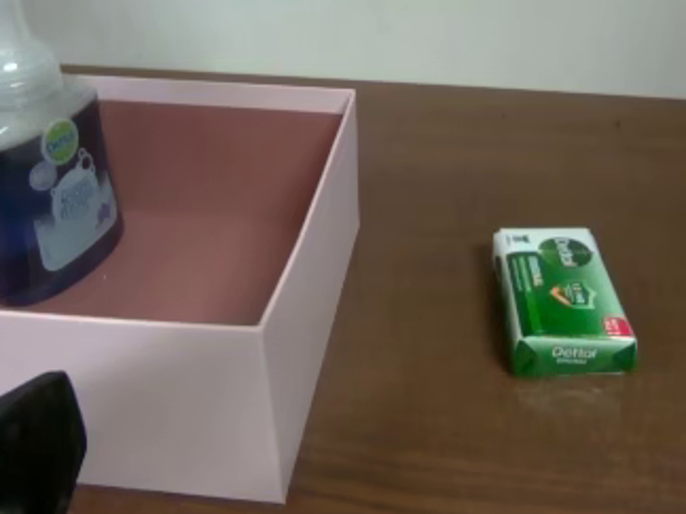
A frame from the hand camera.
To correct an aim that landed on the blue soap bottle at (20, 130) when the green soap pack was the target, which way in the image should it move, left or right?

right

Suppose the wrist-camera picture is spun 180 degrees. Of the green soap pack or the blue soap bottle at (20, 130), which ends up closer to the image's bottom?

the blue soap bottle

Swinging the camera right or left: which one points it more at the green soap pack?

right

